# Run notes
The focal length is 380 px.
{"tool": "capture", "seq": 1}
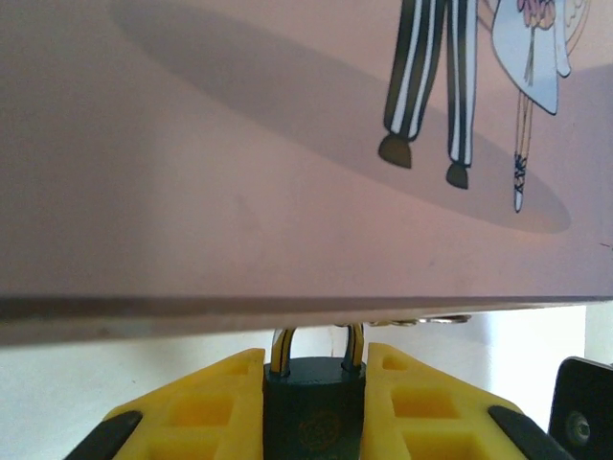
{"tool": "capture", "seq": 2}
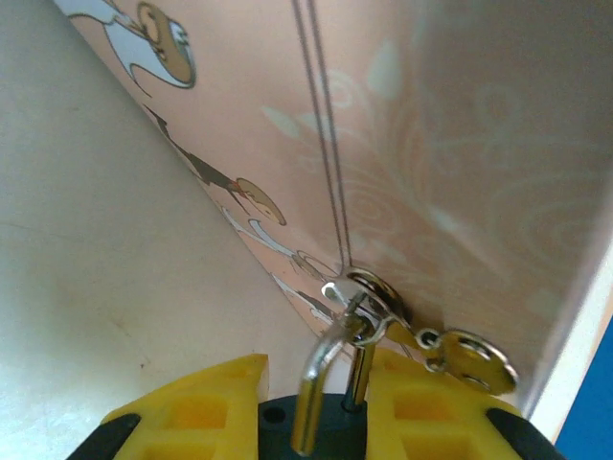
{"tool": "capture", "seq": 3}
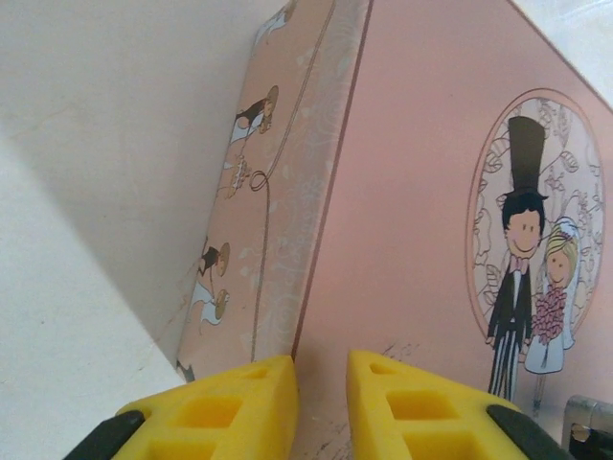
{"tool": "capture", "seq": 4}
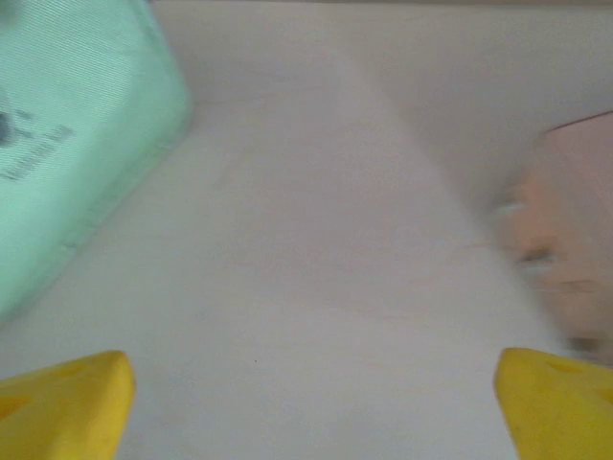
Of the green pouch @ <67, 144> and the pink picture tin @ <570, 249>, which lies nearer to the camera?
the pink picture tin
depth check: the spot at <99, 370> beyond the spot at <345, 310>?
no
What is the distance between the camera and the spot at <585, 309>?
about 8.7 inches
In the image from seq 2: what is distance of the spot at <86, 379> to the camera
about 3.8 inches
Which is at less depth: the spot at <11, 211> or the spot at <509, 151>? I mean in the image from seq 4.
the spot at <11, 211>
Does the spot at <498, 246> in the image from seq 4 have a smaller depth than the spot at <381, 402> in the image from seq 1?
no
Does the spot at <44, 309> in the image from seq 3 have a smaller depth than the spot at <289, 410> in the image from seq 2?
no
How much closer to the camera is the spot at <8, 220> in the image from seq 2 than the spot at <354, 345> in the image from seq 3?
1.3 inches
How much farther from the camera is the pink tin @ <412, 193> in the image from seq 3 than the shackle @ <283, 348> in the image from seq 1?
1.6 inches
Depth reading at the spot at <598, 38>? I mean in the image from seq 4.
about 14.1 inches
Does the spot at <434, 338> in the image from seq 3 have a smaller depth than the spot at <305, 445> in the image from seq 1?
no
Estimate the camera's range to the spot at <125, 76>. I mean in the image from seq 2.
about 2.8 inches
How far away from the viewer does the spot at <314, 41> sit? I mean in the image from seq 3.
about 4.6 inches
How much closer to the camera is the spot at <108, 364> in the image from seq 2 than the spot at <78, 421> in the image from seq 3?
1.6 inches
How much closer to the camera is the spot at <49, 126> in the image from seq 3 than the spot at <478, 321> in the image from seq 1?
5.0 inches
